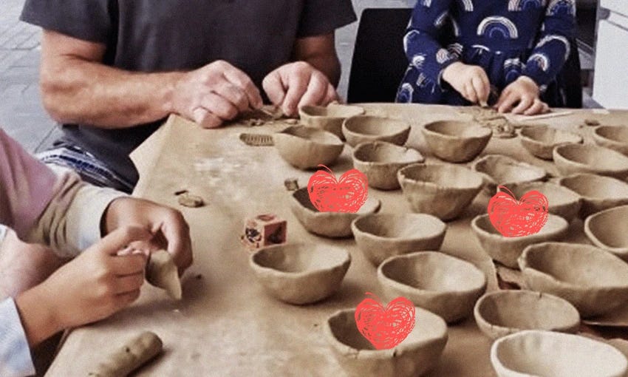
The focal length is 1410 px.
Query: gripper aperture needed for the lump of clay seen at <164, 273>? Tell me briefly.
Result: Around 0.03 m across.
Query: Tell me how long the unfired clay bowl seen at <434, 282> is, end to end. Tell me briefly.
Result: Around 0.11 m, longest side.
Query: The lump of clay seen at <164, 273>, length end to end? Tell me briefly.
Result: It measures roughly 0.05 m.
